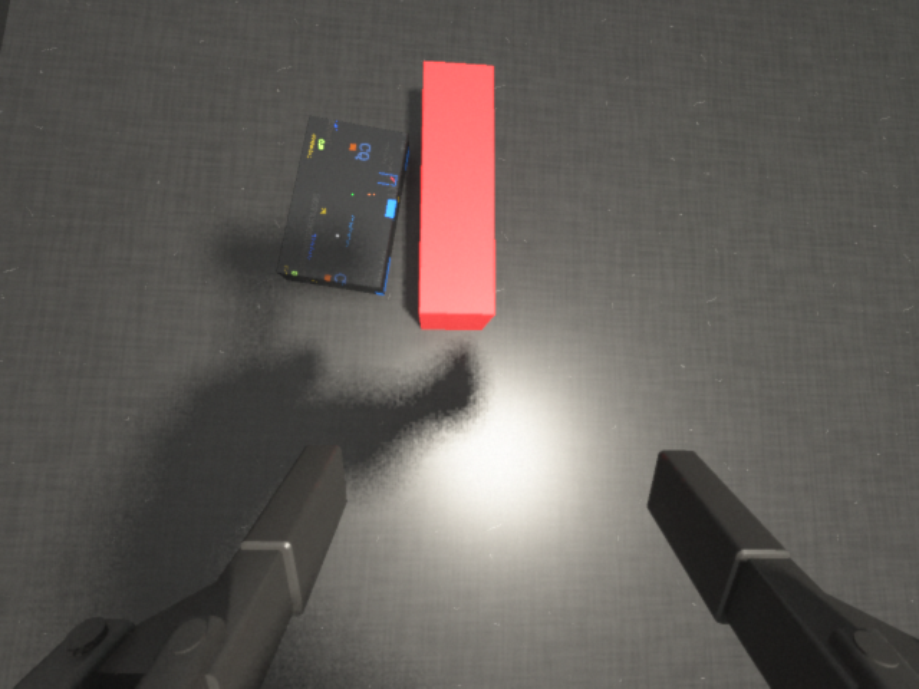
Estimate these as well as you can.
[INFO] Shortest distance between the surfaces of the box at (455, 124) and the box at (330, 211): 1.3 centimetres
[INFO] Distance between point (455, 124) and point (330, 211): 11.2 centimetres
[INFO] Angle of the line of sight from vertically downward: 8°
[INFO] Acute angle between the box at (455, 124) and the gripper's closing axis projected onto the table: 90°
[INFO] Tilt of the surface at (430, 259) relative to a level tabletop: 0°
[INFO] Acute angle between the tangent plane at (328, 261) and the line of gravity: 90°
